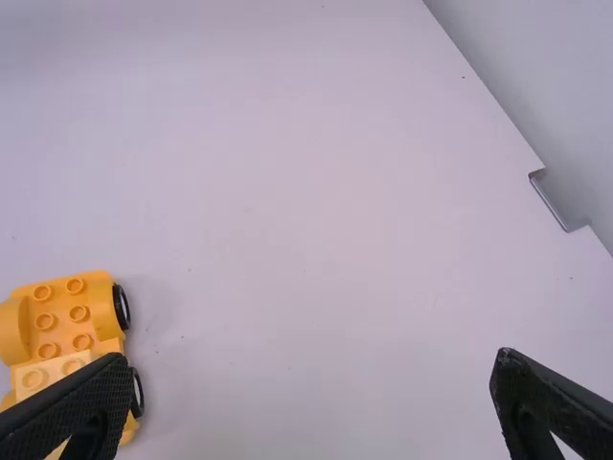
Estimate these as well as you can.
Find the depth of the spot at pixel (489, 121). Answer in a sentence.
The spot at pixel (489, 121) lies at roughly 14.9 inches from the camera.

Estimate the depth separation of the spot at pixel (565, 39) relative to the spot at pixel (246, 408). Answer in a sentence.
The extra depth of the spot at pixel (565, 39) over the spot at pixel (246, 408) is 4.6 inches.

what depth is the spot at pixel (287, 319) at
Answer in a sentence.
From where the picture was taken, the spot at pixel (287, 319) is about 9.9 inches away.

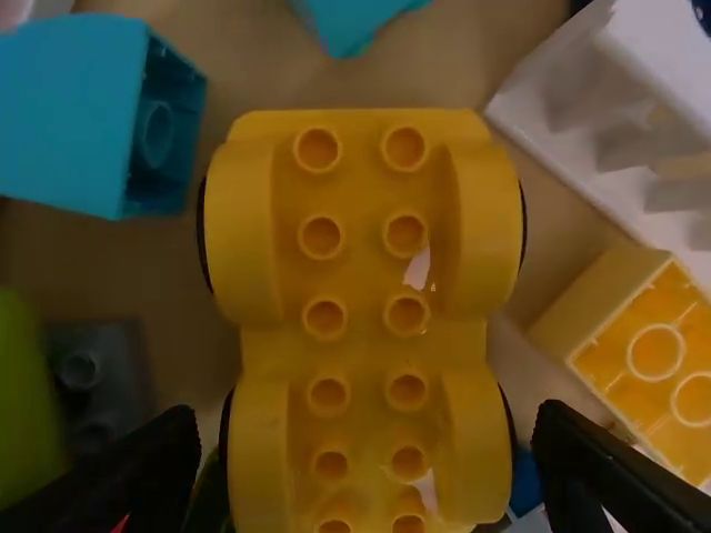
Find the depth of the spot at pixel (291, 382). Answer in a sentence.
The spot at pixel (291, 382) lies at roughly 3.4 inches from the camera.

Estimate the depth separation of the yellow brick near (656, 349) relative to the teal brick near (66, 118). Answer in a sentence.
The extra depth of the yellow brick near (656, 349) over the teal brick near (66, 118) is 1.1 inches.

what depth is the spot at pixel (441, 89) at
Answer in a sentence.
From where the picture was taken, the spot at pixel (441, 89) is about 4.1 inches away.

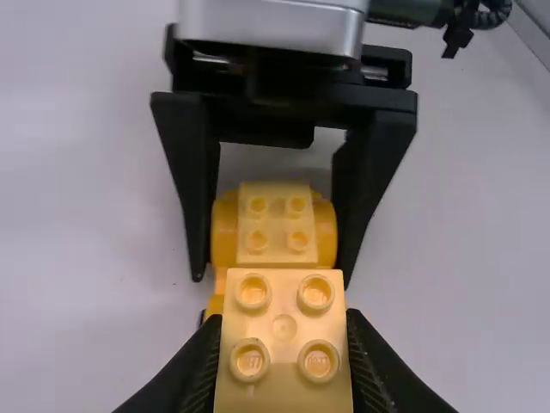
Find the depth of the spot at pixel (167, 298). Answer in a sentence.
The spot at pixel (167, 298) lies at roughly 6.2 inches from the camera.

Estimate the depth separation of the spot at pixel (55, 186) relative to the light yellow block near (284, 330). Answer in a sentence.
The extra depth of the spot at pixel (55, 186) over the light yellow block near (284, 330) is 4.0 inches.

what depth is the spot at pixel (235, 274) at
Answer in a sentence.
From where the picture was taken, the spot at pixel (235, 274) is about 3.5 inches away.

